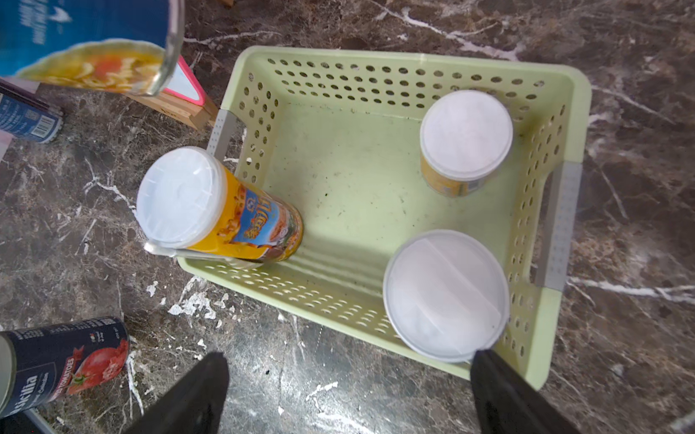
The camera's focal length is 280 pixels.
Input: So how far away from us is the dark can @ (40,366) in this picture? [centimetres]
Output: 27.3 cm from the camera.
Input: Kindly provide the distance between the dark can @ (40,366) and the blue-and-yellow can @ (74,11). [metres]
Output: About 0.326 m.
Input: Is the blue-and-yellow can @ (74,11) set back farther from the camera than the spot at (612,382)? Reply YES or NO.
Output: NO
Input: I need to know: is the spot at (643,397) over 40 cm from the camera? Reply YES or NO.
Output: NO
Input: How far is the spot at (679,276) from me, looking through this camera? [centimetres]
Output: 23.1 cm from the camera.
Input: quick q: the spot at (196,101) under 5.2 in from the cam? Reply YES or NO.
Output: NO
